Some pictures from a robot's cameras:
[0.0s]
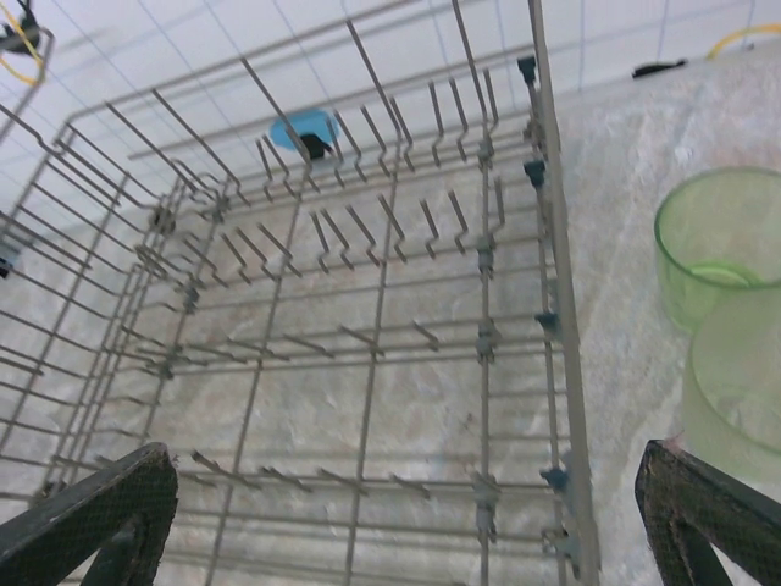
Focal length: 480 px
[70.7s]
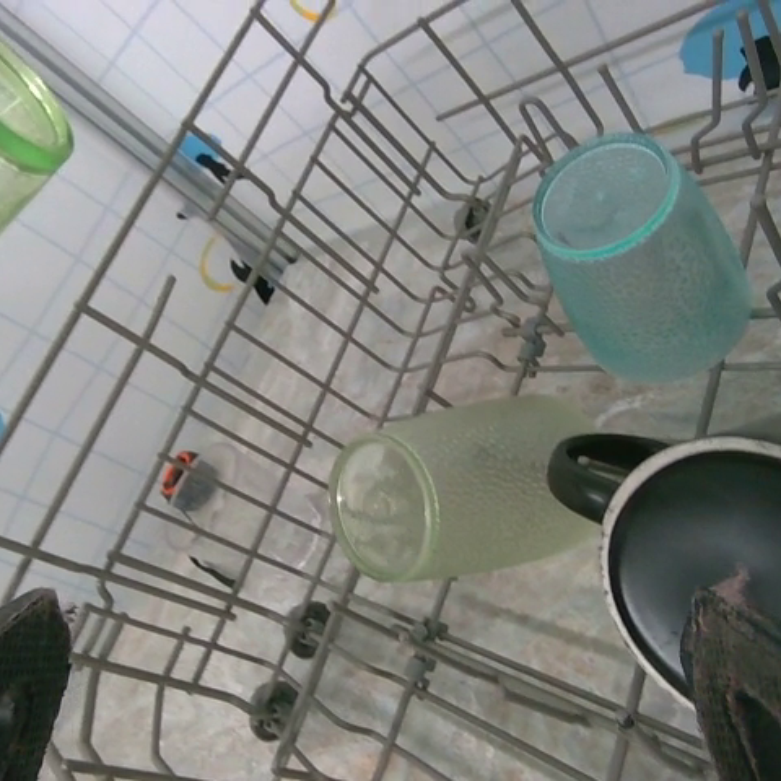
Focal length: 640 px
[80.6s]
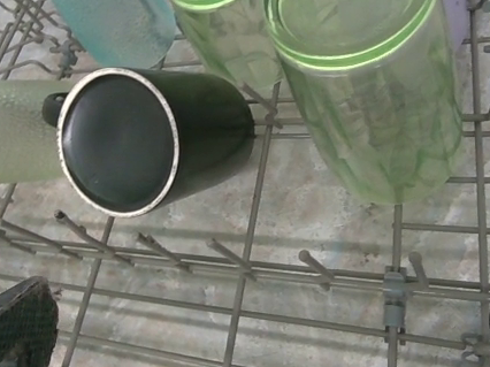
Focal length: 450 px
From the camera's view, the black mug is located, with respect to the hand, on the left.
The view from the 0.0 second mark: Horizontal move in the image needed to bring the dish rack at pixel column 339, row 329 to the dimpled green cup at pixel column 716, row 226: right.
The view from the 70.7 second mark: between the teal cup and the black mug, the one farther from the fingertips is the teal cup.
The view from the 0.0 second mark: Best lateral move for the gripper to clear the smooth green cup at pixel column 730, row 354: left.
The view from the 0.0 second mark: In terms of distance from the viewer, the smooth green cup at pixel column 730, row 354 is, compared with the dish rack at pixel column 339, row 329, closer.
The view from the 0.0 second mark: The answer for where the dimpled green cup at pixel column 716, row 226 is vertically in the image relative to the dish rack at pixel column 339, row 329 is up.
